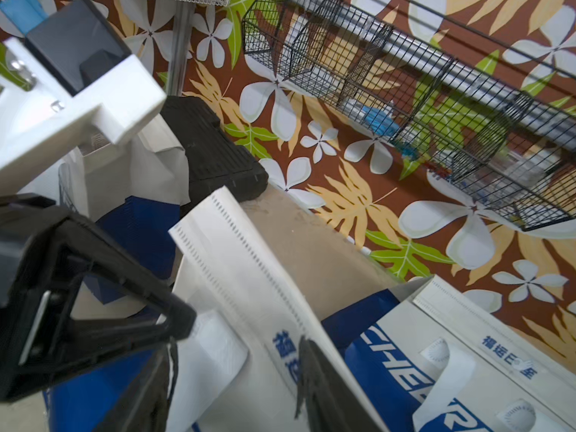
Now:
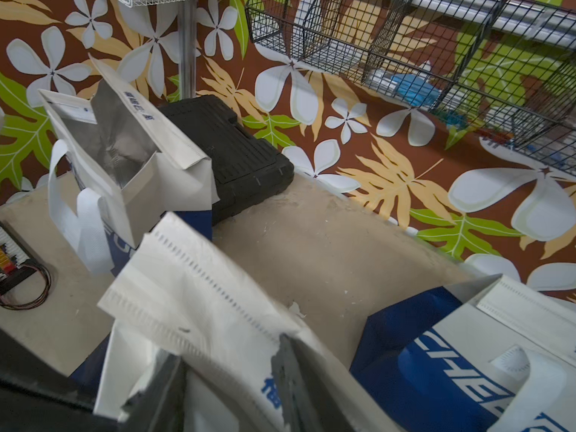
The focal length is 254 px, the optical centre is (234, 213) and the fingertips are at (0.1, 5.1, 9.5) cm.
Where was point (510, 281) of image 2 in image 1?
[440, 281]
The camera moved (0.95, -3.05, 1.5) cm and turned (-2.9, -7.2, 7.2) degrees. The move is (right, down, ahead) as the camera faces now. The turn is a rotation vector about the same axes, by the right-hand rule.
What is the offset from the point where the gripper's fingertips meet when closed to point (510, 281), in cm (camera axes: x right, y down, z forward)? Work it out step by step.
In image 1: (440, 281)
Lens distortion: small
Without the rotation = (440, 281) rotated by (2.9, 7.2, -7.2) degrees = (504, 244)
Shift in y = 244 - 281 = -37 px
Pixels from centre = 244 - 213 = 31 px
Depth = (focal length × move down - pixels from centre × move ahead) / shift = (254 × (-3.05) - 31 × 1.5) / (-37) = (-774.7 - 46.5) / (-37) = -821.2 / (-37) = 22.2 cm
Right of the camera ≈ 24.2 cm
Down from the camera ≈ 5.6 cm
Offset = (right, down, depth) - fingertips = (24.2, 5.6, 22.2) - (0.1, 5.1, 9.5) = (24.1, 0.5, 12.7) cm
If I closed now, would that point be between the fingertips? no
